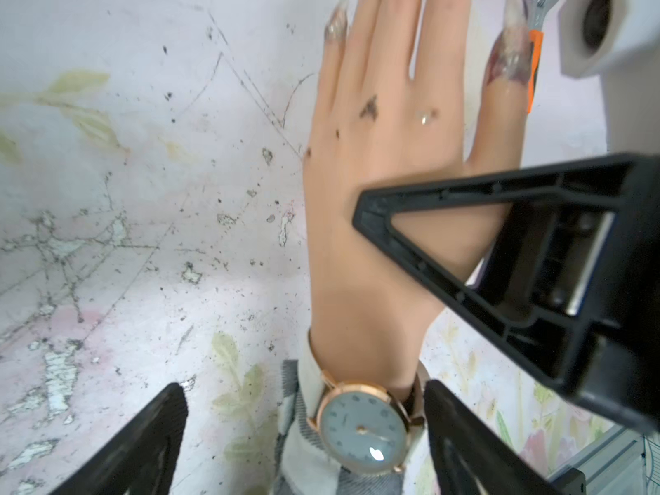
Along the viewing direction, how far away is the spot at pixel column 84, row 233? No need to be exact.
14 cm from the camera.

Along the viewing direction, how far away is the spot at pixel column 485, row 335? No need to be exact.
9 cm from the camera.

Along the viewing direction, how far away is the spot at pixel column 111, row 354? No need to be exact.
14 cm from the camera.

Along the viewing direction, how far away is the spot at pixel column 394, row 82? No need to be exact.
11 cm from the camera.

Along the viewing direction, how far away is the spot at pixel column 118, row 209? No need to be exact.
14 cm from the camera.

Along the viewing direction, how far away is the spot at pixel column 13, row 157? No need to be exact.
12 cm from the camera.

